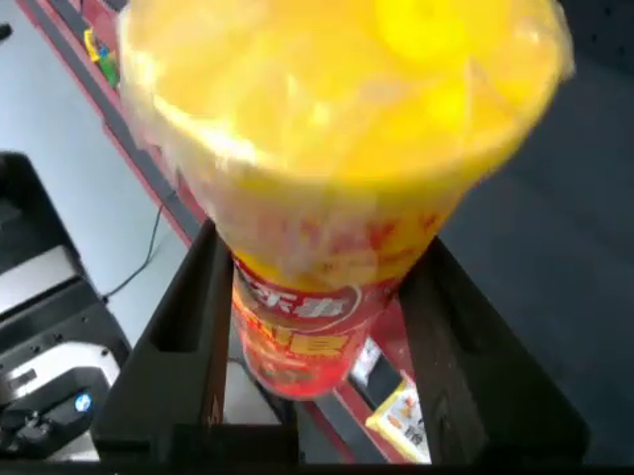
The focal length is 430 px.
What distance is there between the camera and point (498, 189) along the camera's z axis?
1.092 ft

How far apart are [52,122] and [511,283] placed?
1.89 m

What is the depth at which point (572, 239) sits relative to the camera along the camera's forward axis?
310 mm

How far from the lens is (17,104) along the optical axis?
1.73 m

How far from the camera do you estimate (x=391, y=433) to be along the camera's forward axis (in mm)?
599

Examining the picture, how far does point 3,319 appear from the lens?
43.4 centimetres

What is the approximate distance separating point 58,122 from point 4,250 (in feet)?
4.77

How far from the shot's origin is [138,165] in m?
1.43

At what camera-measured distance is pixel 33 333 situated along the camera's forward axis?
44.4 cm

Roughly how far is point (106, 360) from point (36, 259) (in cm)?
15.2

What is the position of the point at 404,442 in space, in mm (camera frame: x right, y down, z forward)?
(116, 276, 592)

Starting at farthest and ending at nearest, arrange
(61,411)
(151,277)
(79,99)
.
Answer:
(79,99), (151,277), (61,411)

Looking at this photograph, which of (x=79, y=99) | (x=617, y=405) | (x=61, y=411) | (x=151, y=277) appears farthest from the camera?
(x=79, y=99)

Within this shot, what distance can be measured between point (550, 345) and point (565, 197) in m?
0.12

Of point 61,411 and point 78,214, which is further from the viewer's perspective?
point 78,214

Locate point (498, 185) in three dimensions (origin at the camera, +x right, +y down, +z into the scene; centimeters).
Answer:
(13.4, -3.9, 33.4)

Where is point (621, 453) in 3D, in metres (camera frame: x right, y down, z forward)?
(0.159, 0.114, 0.242)

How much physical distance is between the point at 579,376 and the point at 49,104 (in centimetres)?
202.6

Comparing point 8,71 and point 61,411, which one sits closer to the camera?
point 61,411

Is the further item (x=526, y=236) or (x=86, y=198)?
(x=86, y=198)

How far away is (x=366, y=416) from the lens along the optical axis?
633 mm

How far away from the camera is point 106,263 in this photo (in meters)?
1.35

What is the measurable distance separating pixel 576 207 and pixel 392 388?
1.337 feet
